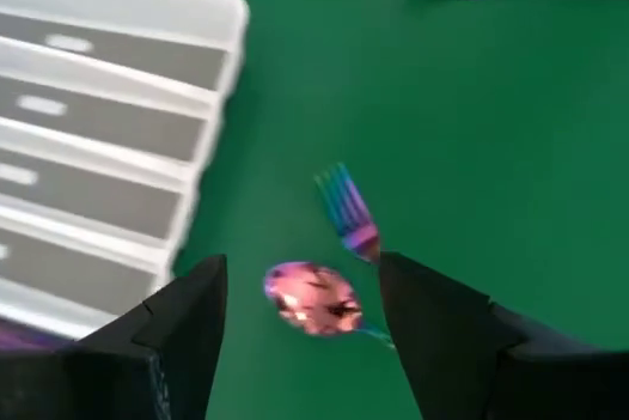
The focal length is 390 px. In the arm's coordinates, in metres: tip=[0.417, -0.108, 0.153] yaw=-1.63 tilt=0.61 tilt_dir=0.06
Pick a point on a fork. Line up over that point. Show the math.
Fork: at (347, 211)
Spot straight below the gripper: (304, 296)
Error right in the image ≈ 0.033 m
Error up in the image ≈ 0.059 m
Image right, in the arm's axes = (cos(yaw), sin(yaw)) = (cos(-1.63), sin(-1.63)) = (-0.059, -0.998)
Image up, in the arm's axes = (-sin(yaw), cos(yaw)) = (0.998, -0.059)
Move = error right × image right + error up × image up = 0.033 × (-0.059, -0.998) + 0.059 × (0.998, -0.059) = (0.057, -0.036) m
Target = tip + move = (0.417, -0.108) + (0.057, -0.036) = (0.474, -0.144) m
Length of the move = √(0.057² + (-0.036)²) = 0.067 m
Lined up to begin with (within 0.02 m)? 0.067 ≥ 0.02, so no
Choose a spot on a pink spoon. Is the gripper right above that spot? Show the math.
Pink spoon: at (313, 298)
Spot straight below the gripper: (304, 296)
Error right in the image ≈ 0.006 m
Error up in the image ≈ -0.002 m
Image right, in the arm's axes = (cos(yaw), sin(yaw)) = (cos(-1.63), sin(-1.63)) = (-0.059, -0.998)
Image up, in the arm's axes = (-sin(yaw), cos(yaw)) = (0.998, -0.059)
Move = error right × image right + error up × image up = 0.006 × (-0.059, -0.998) + (-0.002) × (0.998, -0.059) = (-0.002, -0.006) m
Target = tip + move = (0.417, -0.108) + (-0.002, -0.006) = (0.415, -0.114) m
Length of the move = √((-0.002)² + (-0.006)²) = 0.006 m
Lined up (within 0.02 m)? 0.006 < 0.02, so yes
